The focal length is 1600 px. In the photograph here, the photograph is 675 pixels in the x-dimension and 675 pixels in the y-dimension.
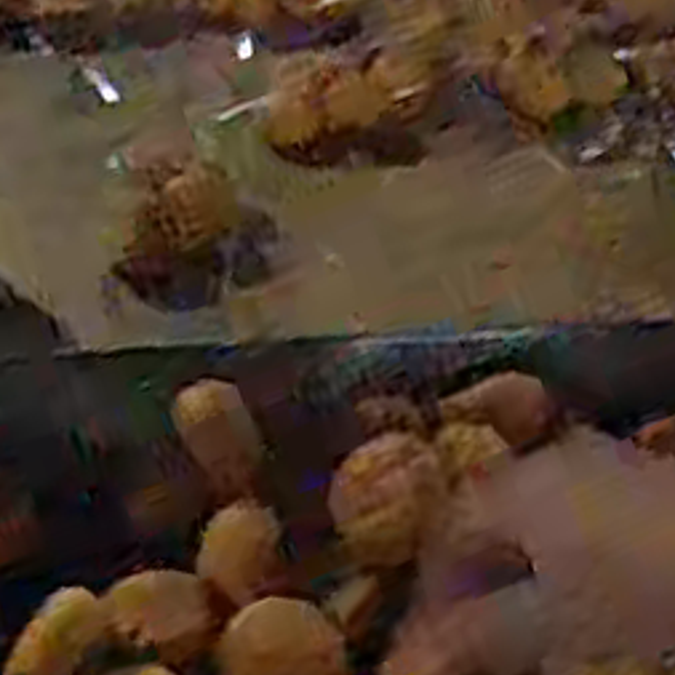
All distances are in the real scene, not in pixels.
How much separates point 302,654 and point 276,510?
60mm

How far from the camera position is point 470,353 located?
2.133ft

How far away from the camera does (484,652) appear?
60.3cm

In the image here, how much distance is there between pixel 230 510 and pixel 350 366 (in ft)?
0.252

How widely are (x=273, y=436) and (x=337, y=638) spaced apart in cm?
8.5

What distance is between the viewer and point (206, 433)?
640 mm

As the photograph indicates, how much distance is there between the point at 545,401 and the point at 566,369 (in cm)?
1.8

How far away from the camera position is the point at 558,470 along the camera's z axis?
640mm

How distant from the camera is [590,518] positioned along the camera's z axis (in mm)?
617

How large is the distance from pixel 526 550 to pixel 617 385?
82 millimetres

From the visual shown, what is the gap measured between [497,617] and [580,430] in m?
0.090

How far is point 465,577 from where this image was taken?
0.621 metres

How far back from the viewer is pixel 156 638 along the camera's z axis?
60.1 centimetres

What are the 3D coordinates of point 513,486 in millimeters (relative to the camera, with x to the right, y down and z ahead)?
(71, 60, 639)

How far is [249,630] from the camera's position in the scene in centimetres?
61.1

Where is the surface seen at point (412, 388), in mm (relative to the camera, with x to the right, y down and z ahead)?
(30, 21, 650)

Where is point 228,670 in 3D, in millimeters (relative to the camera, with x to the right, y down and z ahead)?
(-42, 126, 604)

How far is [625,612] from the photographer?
0.593m
